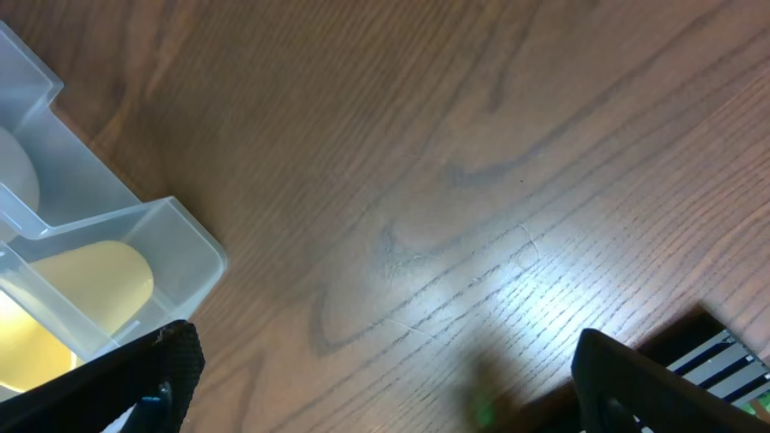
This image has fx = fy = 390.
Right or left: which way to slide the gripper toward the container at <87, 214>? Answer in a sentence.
For the container at <87, 214>, it's left.
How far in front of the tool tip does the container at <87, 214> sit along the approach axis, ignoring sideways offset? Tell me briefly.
Roughly 19.5 cm.
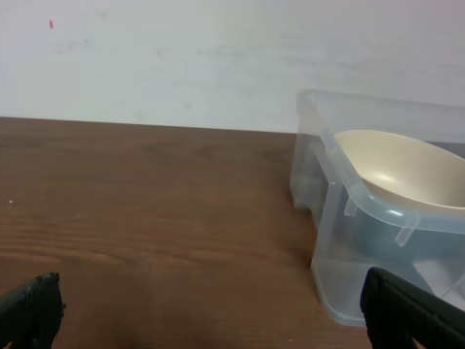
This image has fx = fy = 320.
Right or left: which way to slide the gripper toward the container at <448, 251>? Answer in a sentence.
For the container at <448, 251>, it's right.
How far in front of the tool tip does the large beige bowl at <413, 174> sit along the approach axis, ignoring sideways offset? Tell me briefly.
Roughly 28.7 cm.
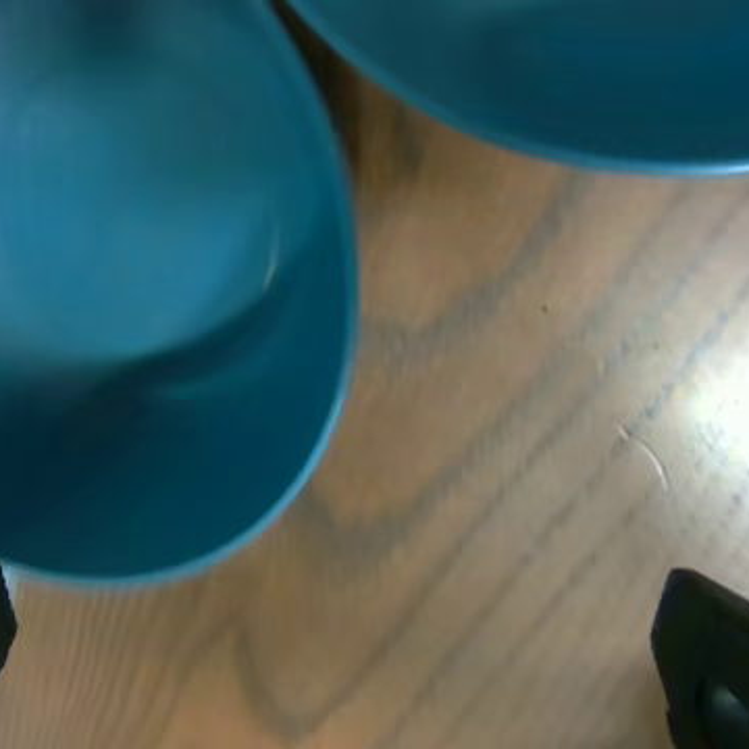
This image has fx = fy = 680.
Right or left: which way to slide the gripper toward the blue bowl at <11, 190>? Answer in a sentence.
For the blue bowl at <11, 190>, it's left.
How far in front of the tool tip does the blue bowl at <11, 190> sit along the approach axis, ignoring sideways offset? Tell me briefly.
Roughly 13.8 cm.
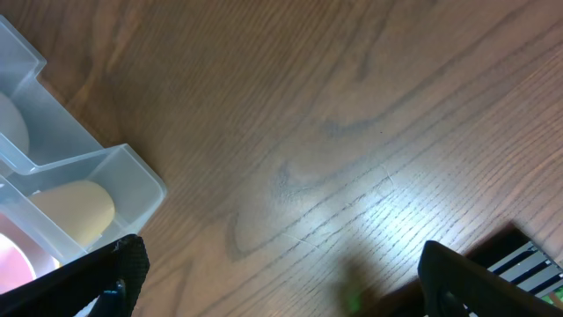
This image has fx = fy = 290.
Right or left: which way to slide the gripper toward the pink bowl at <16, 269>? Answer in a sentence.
For the pink bowl at <16, 269>, it's left.
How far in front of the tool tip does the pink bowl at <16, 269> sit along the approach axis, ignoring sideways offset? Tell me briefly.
Roughly 7.9 cm.
